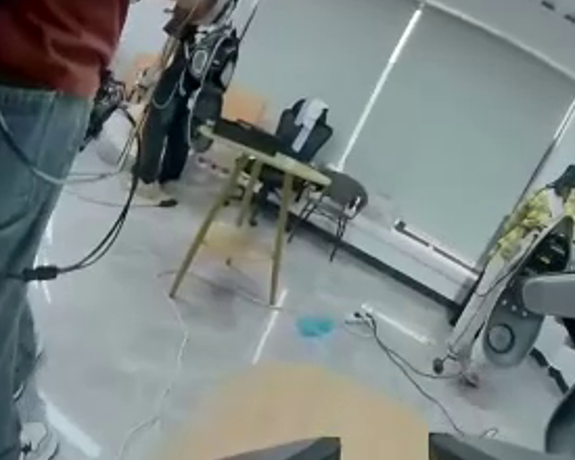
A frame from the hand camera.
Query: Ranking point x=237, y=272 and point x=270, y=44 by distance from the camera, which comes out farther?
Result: point x=270, y=44
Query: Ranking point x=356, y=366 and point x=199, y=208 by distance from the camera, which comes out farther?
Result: point x=199, y=208
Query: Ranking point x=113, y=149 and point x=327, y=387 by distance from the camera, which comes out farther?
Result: point x=113, y=149
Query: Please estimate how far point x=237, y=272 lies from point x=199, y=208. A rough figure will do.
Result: 1.0 meters
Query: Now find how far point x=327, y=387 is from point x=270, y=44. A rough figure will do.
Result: 3.6 meters
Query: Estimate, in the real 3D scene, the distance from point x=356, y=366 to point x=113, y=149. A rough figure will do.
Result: 2.6 meters
